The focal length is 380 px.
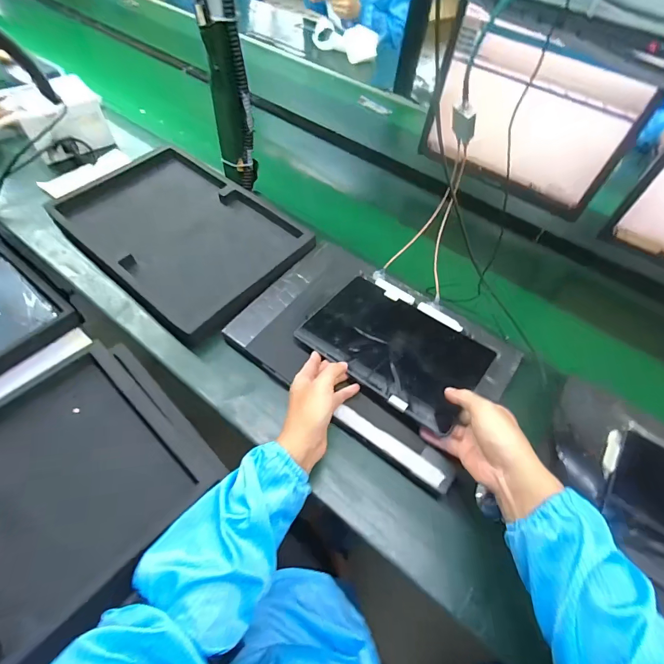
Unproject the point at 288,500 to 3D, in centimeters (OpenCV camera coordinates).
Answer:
(-4.5, 17.3, 38.8)

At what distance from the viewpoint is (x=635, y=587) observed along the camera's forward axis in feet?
1.05

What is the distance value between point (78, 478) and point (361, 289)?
470mm

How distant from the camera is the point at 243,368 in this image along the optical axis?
1.858 feet

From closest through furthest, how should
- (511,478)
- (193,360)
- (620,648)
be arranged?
(620,648), (511,478), (193,360)

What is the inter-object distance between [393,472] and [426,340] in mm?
194

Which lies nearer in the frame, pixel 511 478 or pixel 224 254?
pixel 511 478

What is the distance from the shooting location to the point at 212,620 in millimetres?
328

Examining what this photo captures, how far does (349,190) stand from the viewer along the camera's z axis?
91.3 centimetres

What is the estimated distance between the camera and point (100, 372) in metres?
0.52

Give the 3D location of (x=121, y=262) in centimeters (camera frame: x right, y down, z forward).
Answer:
(-33.8, -11.2, 60.6)

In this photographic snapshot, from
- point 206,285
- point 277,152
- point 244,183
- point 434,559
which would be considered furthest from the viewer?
point 277,152

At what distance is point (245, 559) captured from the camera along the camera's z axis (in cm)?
34.7

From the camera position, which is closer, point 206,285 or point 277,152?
point 206,285

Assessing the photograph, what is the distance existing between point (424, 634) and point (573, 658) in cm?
75.8

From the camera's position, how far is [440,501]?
1.553 feet

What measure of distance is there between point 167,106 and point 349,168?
479 millimetres

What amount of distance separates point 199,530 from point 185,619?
0.07m

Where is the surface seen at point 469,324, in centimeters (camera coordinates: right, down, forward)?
(22.1, -1.1, 60.4)

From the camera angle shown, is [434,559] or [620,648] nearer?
[620,648]

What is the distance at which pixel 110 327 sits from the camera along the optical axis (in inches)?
23.87

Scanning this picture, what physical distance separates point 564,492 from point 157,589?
1.236ft

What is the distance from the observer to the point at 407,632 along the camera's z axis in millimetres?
908
